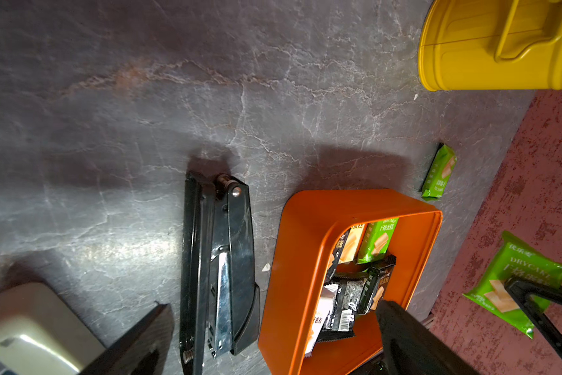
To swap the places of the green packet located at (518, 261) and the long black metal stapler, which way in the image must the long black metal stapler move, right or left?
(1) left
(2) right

2

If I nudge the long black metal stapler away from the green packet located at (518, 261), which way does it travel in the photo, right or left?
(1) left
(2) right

1

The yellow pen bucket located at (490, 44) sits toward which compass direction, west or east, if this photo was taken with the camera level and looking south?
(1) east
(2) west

2

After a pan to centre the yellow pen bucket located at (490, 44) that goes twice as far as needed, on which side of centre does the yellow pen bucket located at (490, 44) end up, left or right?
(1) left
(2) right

1

